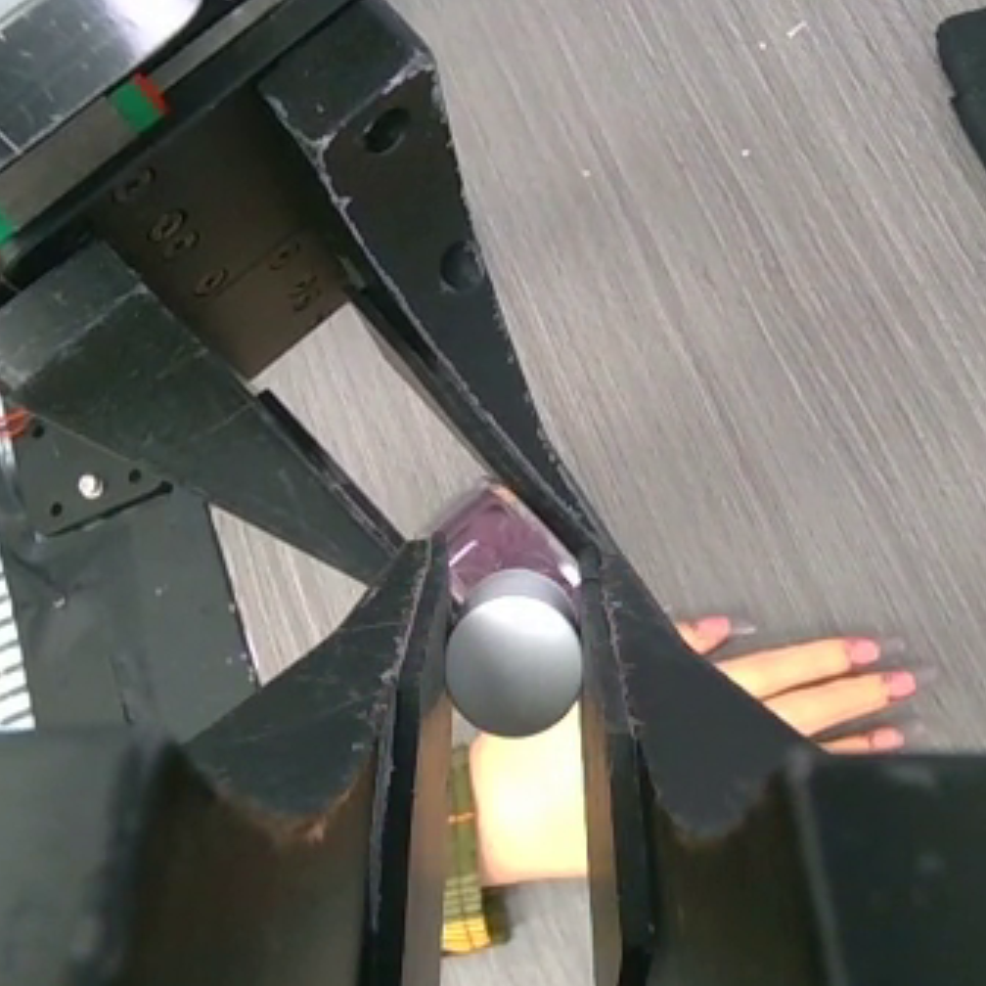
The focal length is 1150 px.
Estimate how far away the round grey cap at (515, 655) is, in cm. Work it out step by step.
Actual size ~ 1.8 cm
Edges: (515, 570), (515, 735)
Apparent size = 735 - 570 = 165 px
Distance from the camera = focal length * actual size / apparent size = 1150 * 1.8 / 165 = 12.5 cm
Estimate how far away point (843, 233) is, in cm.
50.0
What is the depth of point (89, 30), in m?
0.095
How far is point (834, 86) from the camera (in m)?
0.519
